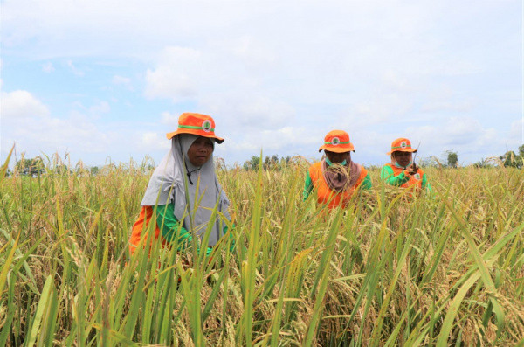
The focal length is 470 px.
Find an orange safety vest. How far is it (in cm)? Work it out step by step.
Location: (327, 190)
Edges: (311, 180), (352, 194)
Size in pixels = √((352 - 311)² + (194 - 180)²) = 43 px
Real size ≈ 31.3 cm
Distance = focal length · real size / size in pixels = 470 · 31.3 / 43 = 342.1 cm
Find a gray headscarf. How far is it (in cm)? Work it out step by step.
Location: (176, 193)
Edges: (168, 152), (217, 241)
Size in pixels = √((217 - 168)² + (241 - 152)²) = 102 px
Real size ≈ 60.2 cm
Distance = focal length · real size / size in pixels = 470 · 60.2 / 102 = 277.4 cm
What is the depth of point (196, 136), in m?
2.86
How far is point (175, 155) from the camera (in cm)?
284.6
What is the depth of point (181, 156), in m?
2.90
